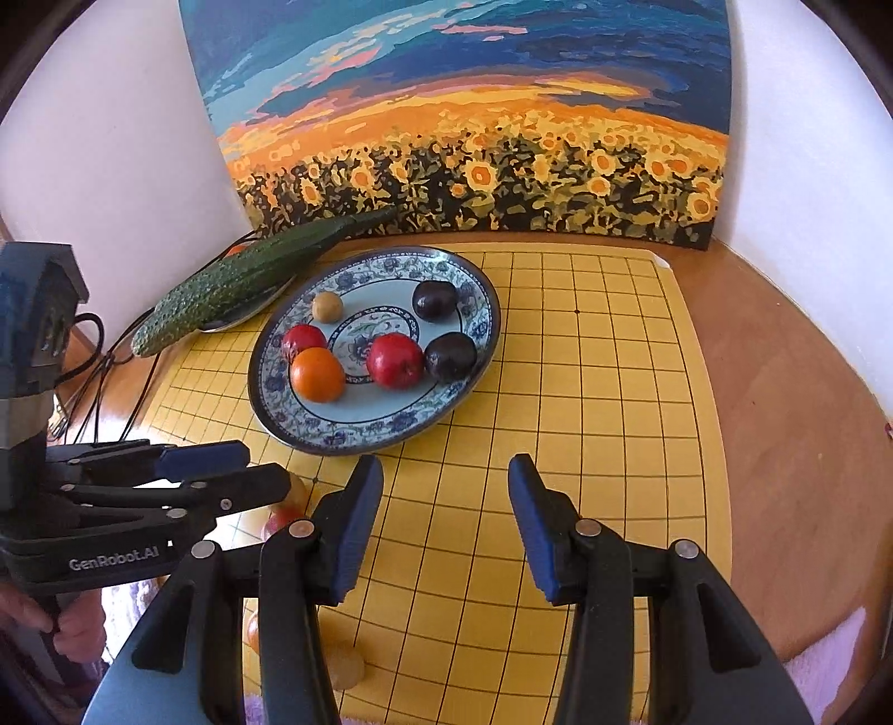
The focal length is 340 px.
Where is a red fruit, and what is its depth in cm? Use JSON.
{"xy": [395, 363], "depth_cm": 17.9}
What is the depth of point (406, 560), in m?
0.146
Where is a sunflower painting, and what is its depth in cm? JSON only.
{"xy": [584, 116], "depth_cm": 19.2}
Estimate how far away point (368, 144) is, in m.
0.247
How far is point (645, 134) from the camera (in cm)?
18.6
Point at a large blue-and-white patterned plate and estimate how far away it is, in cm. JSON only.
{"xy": [373, 283], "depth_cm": 26.1}
